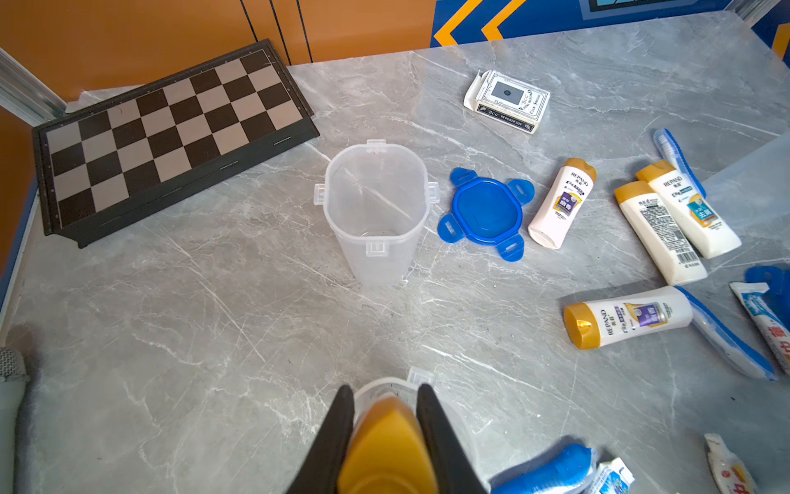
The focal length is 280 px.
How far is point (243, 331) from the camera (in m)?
0.295
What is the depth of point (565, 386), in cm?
27.7
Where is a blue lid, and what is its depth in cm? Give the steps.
Location: (484, 218)
Edges: (451, 208), (522, 221)
Apparent size = sqrt((522 - 451)^2 + (221 - 208)^2) = 72 px
Physical size ≈ 8.6 cm
Distance from the camera = focal length * physical size / apparent size = 280 * 8.6 / 72 = 33.4 cm
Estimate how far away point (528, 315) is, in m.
0.302
